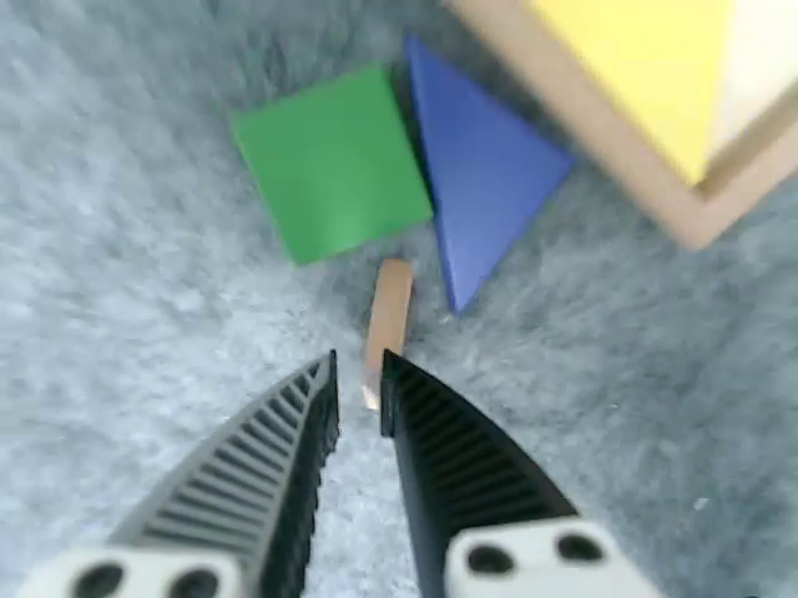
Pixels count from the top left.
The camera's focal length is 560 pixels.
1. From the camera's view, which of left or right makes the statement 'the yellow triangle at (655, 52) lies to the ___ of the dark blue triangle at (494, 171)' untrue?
left
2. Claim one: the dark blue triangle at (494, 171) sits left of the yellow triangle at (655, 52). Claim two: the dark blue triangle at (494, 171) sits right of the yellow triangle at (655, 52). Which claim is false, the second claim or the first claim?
the second claim
